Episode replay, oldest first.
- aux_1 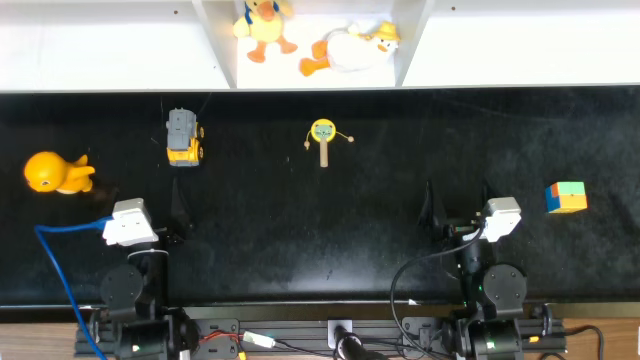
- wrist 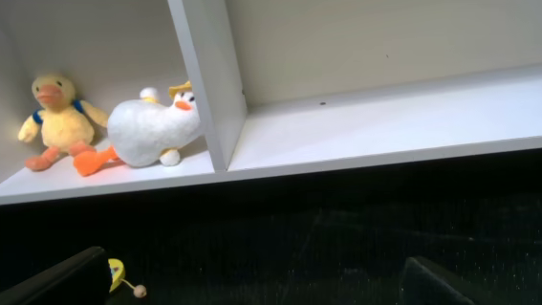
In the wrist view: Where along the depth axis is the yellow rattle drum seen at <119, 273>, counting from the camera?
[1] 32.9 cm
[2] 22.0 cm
[1] 32.9 cm
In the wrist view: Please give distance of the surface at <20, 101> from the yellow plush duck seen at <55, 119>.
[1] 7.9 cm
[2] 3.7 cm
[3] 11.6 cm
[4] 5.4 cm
[1] 7.9 cm
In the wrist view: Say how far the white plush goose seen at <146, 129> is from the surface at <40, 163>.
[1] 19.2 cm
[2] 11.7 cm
[1] 19.2 cm
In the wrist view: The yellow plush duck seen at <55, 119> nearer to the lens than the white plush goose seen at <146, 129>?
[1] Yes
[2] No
[2] No
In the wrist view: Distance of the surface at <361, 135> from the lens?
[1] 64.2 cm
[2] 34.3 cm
[2] 34.3 cm
